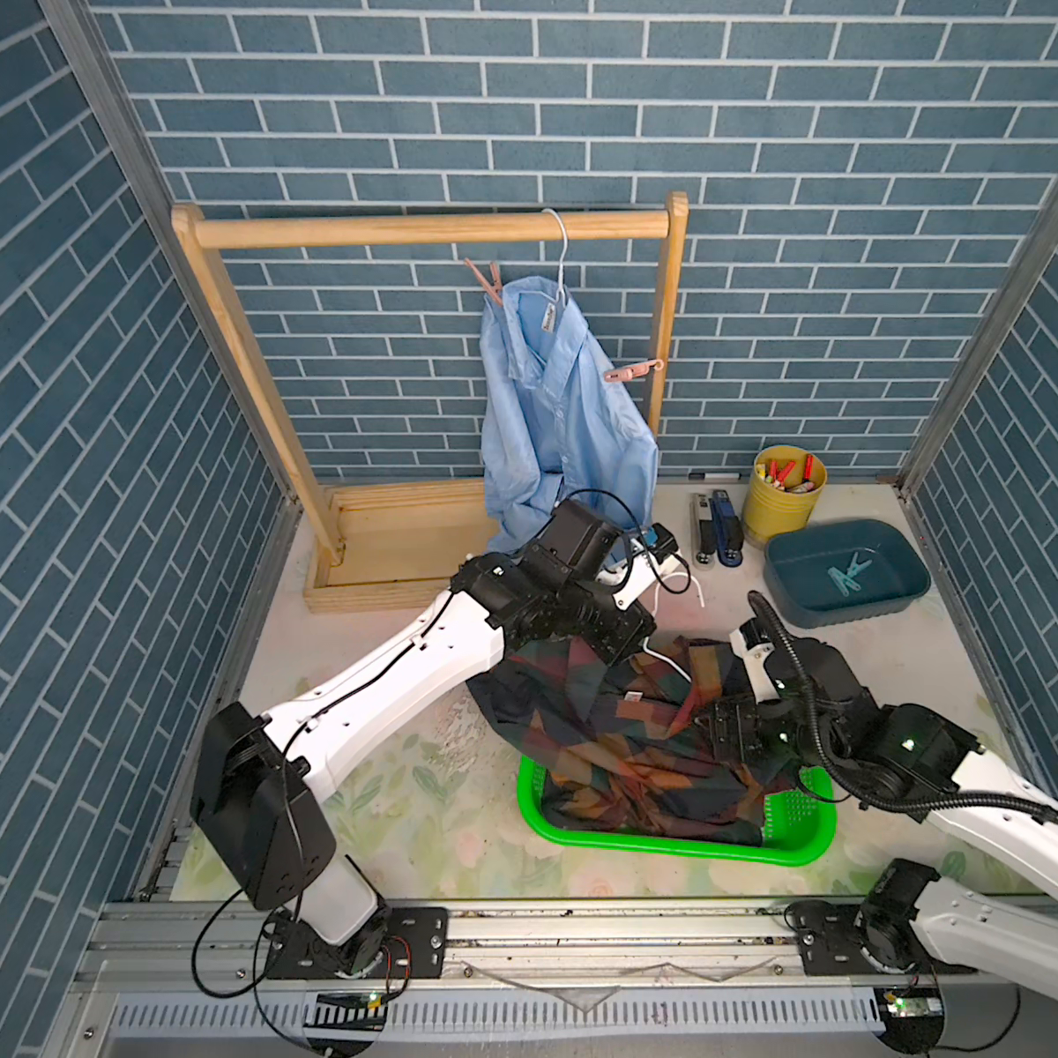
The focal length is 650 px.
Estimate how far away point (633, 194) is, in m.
0.870
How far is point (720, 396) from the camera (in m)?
1.116
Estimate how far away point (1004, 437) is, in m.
1.009
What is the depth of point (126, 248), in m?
0.821
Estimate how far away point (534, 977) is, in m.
0.738
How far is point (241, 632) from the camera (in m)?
1.078
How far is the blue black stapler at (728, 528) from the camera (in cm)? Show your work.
Edge pixels: (721, 489), (734, 567)
Physical size ≈ 14.3 cm
Size in the image = √((734 − 721)² + (567 − 489)²) = 79 px
Distance = focal length × physical size ÷ size in the image = 650 × 14.3 ÷ 79 = 117.7 cm
